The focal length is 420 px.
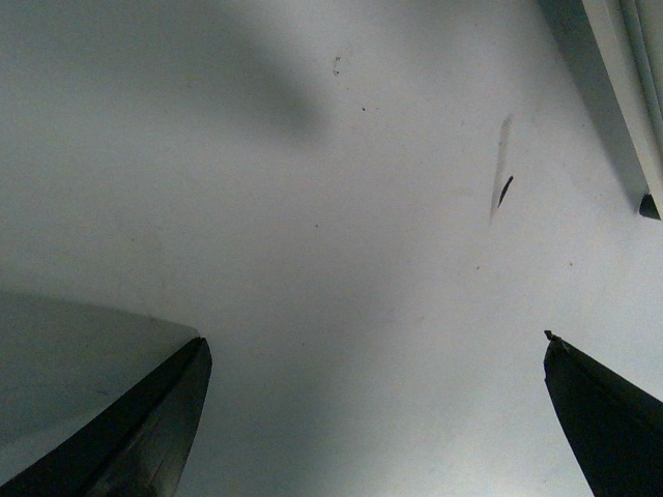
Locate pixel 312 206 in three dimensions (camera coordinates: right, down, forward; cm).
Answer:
(-0.5, -1.2, 10.7)

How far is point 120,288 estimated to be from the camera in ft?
0.274

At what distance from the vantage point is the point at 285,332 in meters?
0.113

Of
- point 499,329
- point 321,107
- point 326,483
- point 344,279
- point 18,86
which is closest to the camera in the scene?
point 18,86

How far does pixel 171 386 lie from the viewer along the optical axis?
0.080m

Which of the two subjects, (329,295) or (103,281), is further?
(329,295)

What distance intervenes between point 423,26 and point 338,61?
0.031 metres

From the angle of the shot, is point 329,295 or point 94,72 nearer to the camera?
point 94,72

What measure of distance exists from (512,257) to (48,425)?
6.87 inches

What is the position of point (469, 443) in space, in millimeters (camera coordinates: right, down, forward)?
(71, 97, 210)

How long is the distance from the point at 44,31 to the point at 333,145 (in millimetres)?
62

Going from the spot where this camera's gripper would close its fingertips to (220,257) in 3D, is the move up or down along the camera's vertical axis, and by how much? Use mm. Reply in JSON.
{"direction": "up", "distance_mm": 21}

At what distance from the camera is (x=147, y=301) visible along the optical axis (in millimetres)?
88

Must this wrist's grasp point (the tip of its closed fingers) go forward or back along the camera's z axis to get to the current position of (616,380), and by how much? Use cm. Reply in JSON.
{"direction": "back", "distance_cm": 1.9}

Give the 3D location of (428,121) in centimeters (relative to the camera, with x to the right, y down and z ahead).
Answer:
(2.9, -4.0, 12.5)

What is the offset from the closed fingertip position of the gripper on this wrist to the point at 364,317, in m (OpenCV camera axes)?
(0.002, -0.001, 0.030)

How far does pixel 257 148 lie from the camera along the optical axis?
9.3 centimetres

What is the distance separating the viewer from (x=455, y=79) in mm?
127

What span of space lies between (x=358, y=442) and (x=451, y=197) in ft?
0.307

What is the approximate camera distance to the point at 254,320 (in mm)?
106

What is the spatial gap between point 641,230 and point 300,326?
1.027ft

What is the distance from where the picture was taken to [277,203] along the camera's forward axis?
101 mm

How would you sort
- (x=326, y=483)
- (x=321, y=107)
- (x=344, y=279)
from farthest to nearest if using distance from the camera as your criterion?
(x=326, y=483), (x=344, y=279), (x=321, y=107)

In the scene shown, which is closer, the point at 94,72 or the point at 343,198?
the point at 94,72

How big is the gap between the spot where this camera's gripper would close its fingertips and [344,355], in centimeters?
3.1

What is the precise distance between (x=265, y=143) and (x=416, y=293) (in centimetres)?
7.9

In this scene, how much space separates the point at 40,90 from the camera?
2.62 inches
